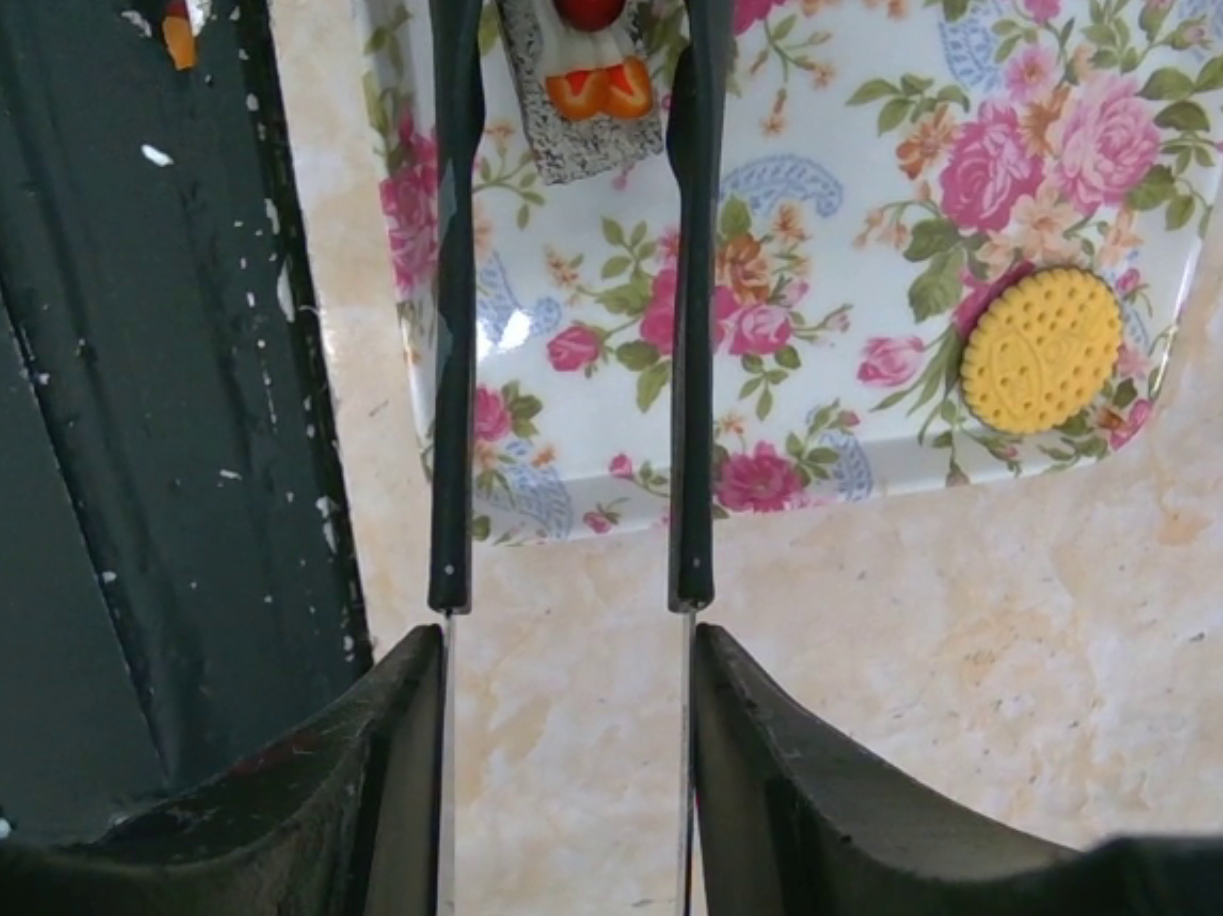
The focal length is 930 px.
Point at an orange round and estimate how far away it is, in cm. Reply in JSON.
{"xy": [1038, 351], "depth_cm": 26.0}
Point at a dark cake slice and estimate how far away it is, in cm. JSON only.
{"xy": [590, 146], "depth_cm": 18.2}
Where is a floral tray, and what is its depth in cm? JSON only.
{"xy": [888, 423], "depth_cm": 27.1}
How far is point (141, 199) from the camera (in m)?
0.203
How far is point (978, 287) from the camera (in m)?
0.254
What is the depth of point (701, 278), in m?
0.145
